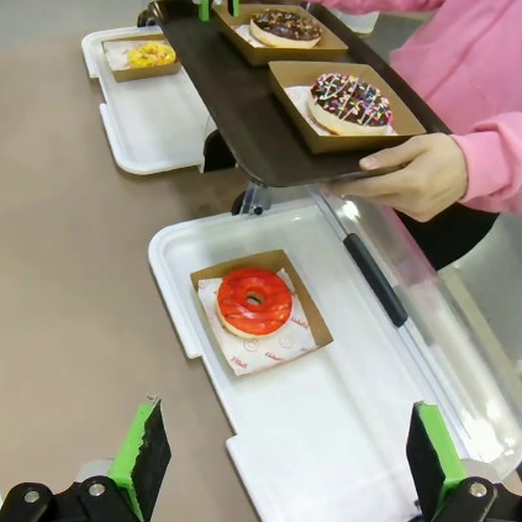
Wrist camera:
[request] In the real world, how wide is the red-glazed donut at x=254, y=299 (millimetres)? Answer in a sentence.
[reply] It measures about 88 millimeters.
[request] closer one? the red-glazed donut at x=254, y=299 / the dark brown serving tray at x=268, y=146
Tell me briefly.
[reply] The dark brown serving tray, it seems.
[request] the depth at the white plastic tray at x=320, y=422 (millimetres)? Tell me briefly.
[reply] About 495 millimeters from the camera.
